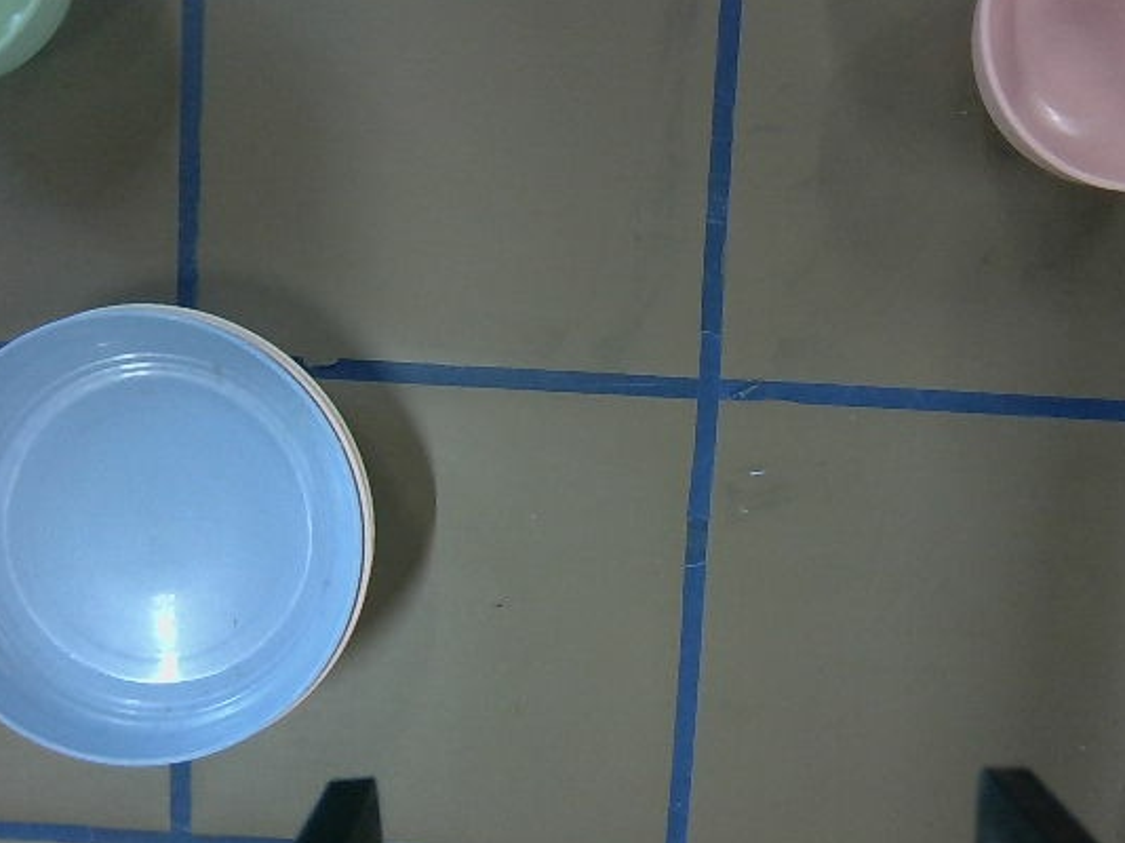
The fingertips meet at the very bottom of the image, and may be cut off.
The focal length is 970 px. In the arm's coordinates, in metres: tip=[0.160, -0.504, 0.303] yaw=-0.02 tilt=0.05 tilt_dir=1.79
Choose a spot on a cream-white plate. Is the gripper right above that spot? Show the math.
Cream-white plate: at (367, 549)
Where the gripper would land: (635, 533)
Error right in the picture ≈ -0.122 m
Error up in the picture ≈ 0.000 m
Picture right, in the arm's axes = (cos(yaw), sin(yaw)) = (cos(-0.02), sin(-0.02)) = (1.000, -0.020)
Picture up, in the arm's axes = (-sin(yaw), cos(yaw)) = (0.020, 1.000)
Move = error right × picture right + error up × picture up = -0.122 × (1.000, -0.020) + 0.000 × (0.020, 1.000) = (-0.122, 0.002) m
Target = tip + move = (0.160, -0.504) + (-0.122, 0.002) = (0.038, -0.502) m
Distance to move = √((-0.122)² + 0.002²) = 0.122 m
Lined up (within 0.02 m)? 0.122 ≥ 0.02, so no
